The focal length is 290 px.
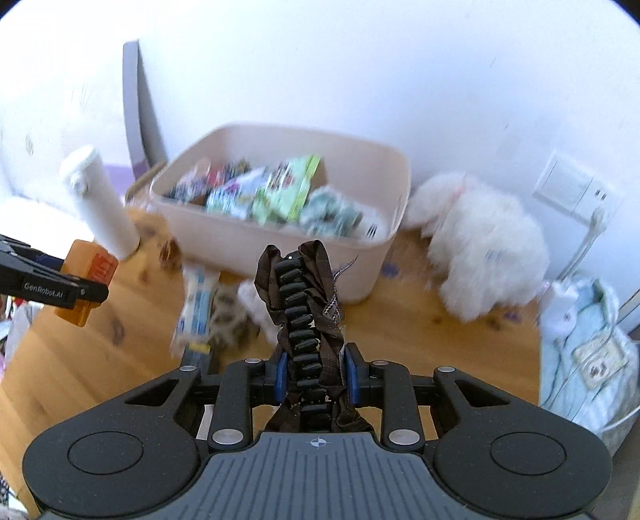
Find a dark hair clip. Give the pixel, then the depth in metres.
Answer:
(306, 312), 0.112 metres

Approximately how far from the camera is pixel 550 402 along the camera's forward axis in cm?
29.4

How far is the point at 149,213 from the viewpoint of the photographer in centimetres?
44.4

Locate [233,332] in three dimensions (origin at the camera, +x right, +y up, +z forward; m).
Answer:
(-0.094, -0.059, 0.302)

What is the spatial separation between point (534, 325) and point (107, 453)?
1.467 ft

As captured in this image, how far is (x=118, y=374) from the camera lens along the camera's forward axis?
28.1cm

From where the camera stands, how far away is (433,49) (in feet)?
0.98

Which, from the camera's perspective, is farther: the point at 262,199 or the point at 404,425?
the point at 262,199

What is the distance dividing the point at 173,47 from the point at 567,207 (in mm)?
761

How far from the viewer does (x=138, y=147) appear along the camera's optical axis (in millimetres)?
522

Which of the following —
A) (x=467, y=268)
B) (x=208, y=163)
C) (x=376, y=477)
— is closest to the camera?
(x=376, y=477)

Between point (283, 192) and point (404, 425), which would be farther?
point (283, 192)

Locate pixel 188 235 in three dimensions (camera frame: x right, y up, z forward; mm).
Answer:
(-159, 49, 330)

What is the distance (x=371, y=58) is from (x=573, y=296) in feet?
1.51

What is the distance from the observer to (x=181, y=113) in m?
0.53

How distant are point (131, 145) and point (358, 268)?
568 mm

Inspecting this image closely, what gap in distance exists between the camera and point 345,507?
0.04 metres

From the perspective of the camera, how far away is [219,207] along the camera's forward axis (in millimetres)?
366
